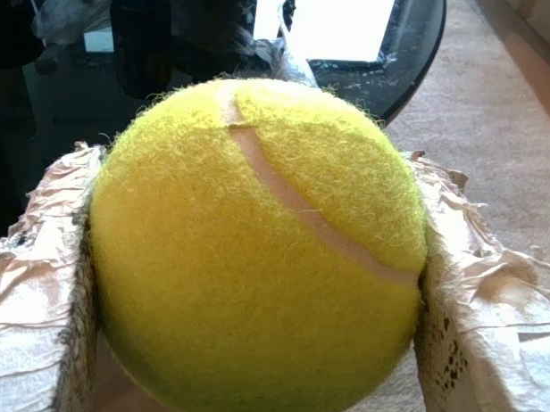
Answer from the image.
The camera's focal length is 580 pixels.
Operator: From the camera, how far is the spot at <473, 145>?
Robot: 1178 mm
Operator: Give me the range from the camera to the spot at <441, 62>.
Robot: 1344 mm
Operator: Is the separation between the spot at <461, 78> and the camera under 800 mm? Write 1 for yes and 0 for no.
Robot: 0
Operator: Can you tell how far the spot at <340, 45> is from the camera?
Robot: 591 mm
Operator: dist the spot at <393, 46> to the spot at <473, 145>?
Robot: 640 mm
